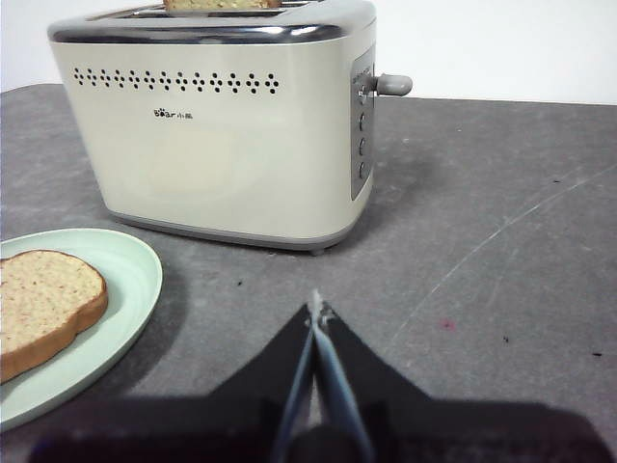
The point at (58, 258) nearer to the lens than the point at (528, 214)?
yes

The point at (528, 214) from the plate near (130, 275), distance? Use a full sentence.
distance from the point at (528, 214) to the plate near (130, 275) is roughly 0.353 m

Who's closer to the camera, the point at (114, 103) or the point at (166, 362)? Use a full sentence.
Of the point at (114, 103) and the point at (166, 362), nearest the camera position is the point at (166, 362).

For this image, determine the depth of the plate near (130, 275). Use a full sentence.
The depth of the plate near (130, 275) is 0.344 m.

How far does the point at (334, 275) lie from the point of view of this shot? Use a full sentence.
The distance between the lens and the point at (334, 275) is 0.345 m.

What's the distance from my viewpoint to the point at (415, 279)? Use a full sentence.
The depth at the point at (415, 279) is 0.337 m.

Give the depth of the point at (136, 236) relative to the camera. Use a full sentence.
The picture puts the point at (136, 236) at a depth of 0.404 m.

